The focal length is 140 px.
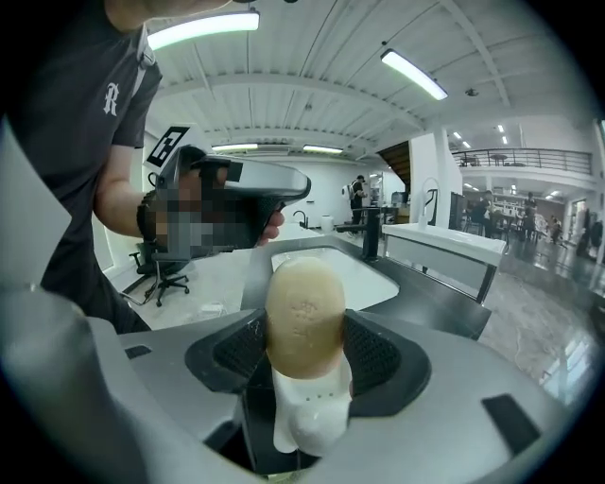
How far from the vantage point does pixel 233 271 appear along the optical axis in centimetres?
206.3

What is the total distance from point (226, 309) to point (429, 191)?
440.3cm

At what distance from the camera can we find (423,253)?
0.63 m

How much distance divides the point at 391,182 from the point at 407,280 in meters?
5.59

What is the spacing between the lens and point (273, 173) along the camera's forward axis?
12.1cm

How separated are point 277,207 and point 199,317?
155.5 centimetres

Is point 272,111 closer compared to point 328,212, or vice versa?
point 272,111

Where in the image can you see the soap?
[304, 317]

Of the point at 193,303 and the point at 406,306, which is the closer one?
the point at 406,306

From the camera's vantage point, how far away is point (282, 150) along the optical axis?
12.263 feet

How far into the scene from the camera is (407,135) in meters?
2.43

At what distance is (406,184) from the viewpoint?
3.94 meters

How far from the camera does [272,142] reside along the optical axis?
3384 millimetres

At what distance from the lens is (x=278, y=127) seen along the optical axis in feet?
9.03

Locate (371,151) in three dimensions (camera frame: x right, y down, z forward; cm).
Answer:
(205.5, -268.4, 365.7)

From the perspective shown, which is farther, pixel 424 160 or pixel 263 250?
pixel 424 160

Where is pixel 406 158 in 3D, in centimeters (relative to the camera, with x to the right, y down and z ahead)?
(299.6, -237.4, 323.4)

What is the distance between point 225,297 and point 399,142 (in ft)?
16.09
